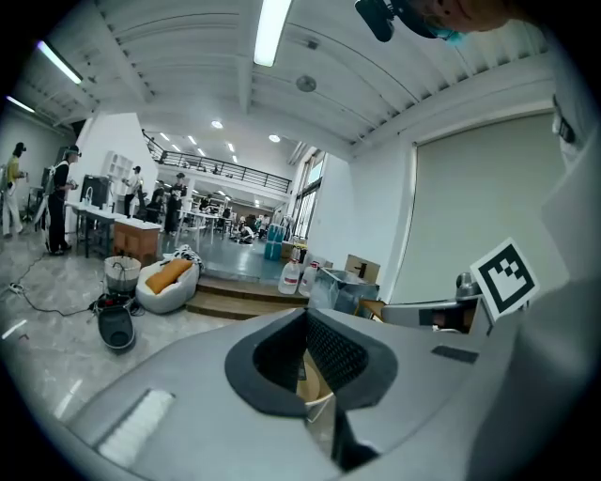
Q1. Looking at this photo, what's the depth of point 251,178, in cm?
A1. Approximately 633.8 cm.

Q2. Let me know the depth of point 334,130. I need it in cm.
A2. It's about 195.0 cm away.

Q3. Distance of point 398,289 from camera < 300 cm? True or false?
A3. True

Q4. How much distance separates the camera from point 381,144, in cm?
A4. Around 163.8 cm.

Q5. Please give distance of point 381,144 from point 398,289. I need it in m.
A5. It comes to 1.928 m.

